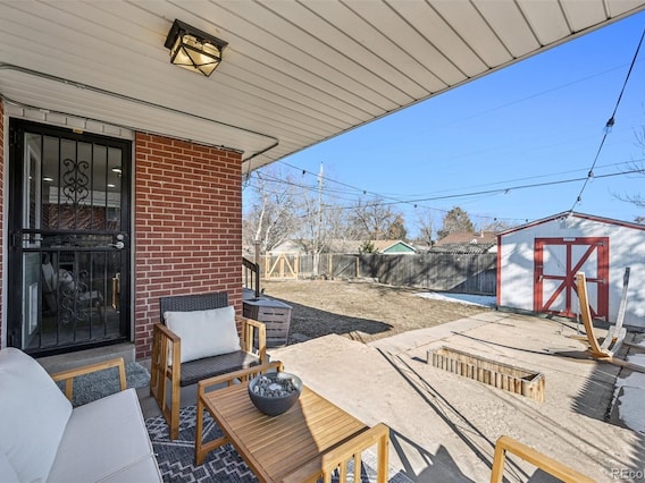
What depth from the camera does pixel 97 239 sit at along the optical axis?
3.33 m

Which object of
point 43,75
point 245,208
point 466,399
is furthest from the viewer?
point 245,208

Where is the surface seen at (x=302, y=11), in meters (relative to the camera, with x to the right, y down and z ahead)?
(-0.10, -1.16, 1.59)

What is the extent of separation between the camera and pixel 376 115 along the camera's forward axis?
2.86m

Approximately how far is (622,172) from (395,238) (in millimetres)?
21168

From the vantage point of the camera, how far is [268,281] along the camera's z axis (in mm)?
14139

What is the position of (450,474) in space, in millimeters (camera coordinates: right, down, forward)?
(810, 1480, 1988)

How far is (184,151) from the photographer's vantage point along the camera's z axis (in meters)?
3.72

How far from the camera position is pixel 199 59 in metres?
1.89

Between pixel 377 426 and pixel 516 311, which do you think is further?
pixel 516 311

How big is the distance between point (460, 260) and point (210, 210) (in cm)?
1033

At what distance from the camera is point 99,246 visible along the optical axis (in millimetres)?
3329

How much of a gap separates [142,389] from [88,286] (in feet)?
4.14

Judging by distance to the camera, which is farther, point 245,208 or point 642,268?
point 245,208

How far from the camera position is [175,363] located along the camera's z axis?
2.31 meters

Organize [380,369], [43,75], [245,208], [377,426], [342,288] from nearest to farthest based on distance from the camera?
[377,426], [43,75], [380,369], [342,288], [245,208]

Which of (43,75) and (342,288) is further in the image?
(342,288)

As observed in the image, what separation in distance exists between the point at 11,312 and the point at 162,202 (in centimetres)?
165

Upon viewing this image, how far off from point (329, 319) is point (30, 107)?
19.1ft

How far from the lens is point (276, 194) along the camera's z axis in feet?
62.7

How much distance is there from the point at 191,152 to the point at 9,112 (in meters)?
1.56

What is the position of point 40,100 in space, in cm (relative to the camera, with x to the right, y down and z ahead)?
(-237, -119, 262)

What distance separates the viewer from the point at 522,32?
1.75 meters
